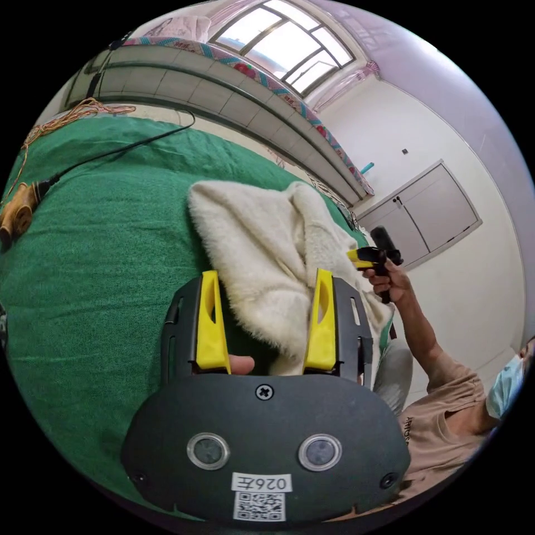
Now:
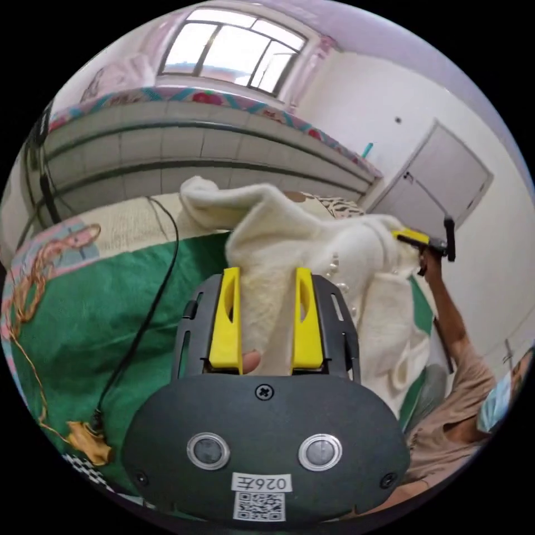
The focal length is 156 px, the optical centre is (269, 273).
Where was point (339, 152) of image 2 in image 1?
[339, 155]
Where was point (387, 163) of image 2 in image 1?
[381, 185]
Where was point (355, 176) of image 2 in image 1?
[348, 186]
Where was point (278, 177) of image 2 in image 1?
[278, 156]
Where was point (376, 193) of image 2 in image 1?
[363, 208]
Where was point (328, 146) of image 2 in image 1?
[330, 145]
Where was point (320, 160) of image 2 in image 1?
[320, 156]
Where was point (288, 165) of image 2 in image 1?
[290, 149]
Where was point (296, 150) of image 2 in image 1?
[301, 138]
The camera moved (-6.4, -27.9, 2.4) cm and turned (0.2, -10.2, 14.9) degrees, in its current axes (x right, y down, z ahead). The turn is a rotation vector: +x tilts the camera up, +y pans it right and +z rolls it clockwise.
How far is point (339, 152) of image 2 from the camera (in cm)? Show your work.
Match in image 1: (339, 155)
Lens distortion: too large to triangulate
Depth by eye ≈ 121.7 cm
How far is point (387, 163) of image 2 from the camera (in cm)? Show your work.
Match in image 1: (381, 185)
Lens distortion: too large to triangulate
Depth by eye ≈ 170.0 cm
